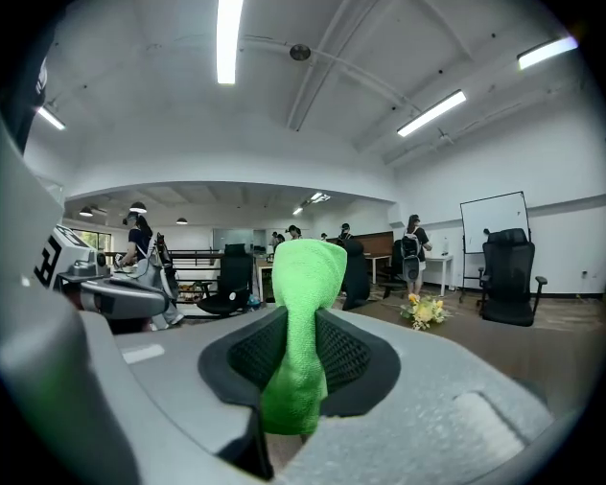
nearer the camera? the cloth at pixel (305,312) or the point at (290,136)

the cloth at pixel (305,312)

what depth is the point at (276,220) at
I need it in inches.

215.4 inches

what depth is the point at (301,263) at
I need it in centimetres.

11.8 centimetres

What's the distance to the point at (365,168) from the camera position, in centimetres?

290.4 centimetres

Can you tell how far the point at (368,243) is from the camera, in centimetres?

450.6 centimetres

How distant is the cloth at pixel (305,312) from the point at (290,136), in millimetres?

2999 millimetres

